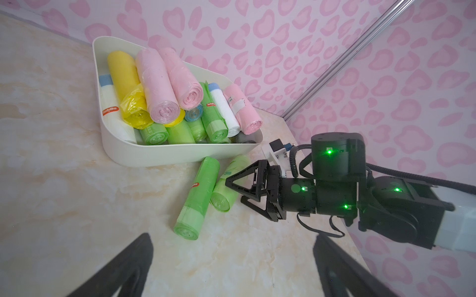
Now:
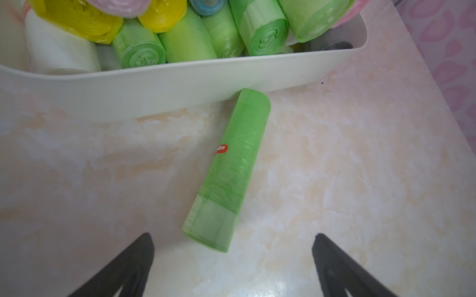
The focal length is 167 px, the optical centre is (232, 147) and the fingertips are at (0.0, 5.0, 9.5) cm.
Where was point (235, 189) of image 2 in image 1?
[204, 204]
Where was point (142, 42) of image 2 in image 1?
[160, 131]
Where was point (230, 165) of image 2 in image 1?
[200, 192]
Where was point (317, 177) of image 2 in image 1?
[245, 208]
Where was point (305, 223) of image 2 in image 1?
[239, 233]
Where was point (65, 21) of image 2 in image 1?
[130, 120]
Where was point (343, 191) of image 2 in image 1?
[260, 217]
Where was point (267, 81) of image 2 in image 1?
[218, 154]
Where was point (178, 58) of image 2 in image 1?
[176, 140]
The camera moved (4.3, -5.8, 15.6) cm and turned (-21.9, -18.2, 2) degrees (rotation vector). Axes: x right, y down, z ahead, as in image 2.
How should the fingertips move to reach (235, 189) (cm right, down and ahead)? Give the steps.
In image 1: (204, 204)
Lens distortion: small, but non-square pixels can throw off triangulation
Depth ≈ 14.5 cm
Right of the camera ≈ 0.3 cm
Down from the camera ≈ 3.4 cm
From the fingertips = (right, down, depth) − fingertips = (0.3, 3.4, 14.5) − (0.0, 5.0, 9.5) = (0.3, -1.6, 5.0) cm
Is that point where the fingertips would close? no
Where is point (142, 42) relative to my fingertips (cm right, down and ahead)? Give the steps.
In image 1: (160, 131)
Lens distortion: small
With the camera's turn undone = (160, 131) rotated by (21.9, 18.2, -2) degrees = (211, 66)
Parallax in x = 211 − 142 = 69 px
Pixels from centre = 211 − 232 = -21 px
Depth = (focal length × move right − pixels from centre × move ahead) ÷ parallax = (167 × 4.3 − (-21) × 15.6) ÷ 69 = (718.1 − (-327.6)) ÷ 69 = 1045.7 ÷ 69 = 15.2 cm
Right of the camera ≈ -8.2 cm
Down from the camera ≈ -9.1 cm
From the fingertips = (right, down, depth) − fingertips = (-8.2, -9.1, 15.2) − (0.0, 5.0, 9.5) = (-8.2, -14.1, 5.7) cm
Is that point where the fingertips would close? no
